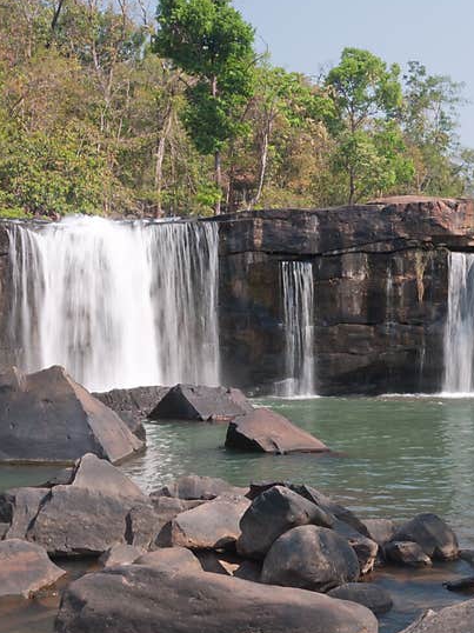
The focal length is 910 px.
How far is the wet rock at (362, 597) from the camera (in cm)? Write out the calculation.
Endpoints: (336, 586), (391, 609)
Actual size ≈ 35.6 cm
Size in the image = √((391 − 336)² + (609 − 586)²) = 60 px
Distance from the camera = focal length × actual size ÷ size in the image = 910 × 35.6 ÷ 60 = 539.9 cm
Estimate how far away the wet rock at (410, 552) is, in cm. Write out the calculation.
Endpoints: (383, 555), (431, 558)
Actual size ≈ 34.1 cm
Size in the image = √((431 − 383)² + (558 − 555)²) = 48 px
Distance from the camera = focal length × actual size ÷ size in the image = 910 × 34.1 ÷ 48 = 646.5 cm
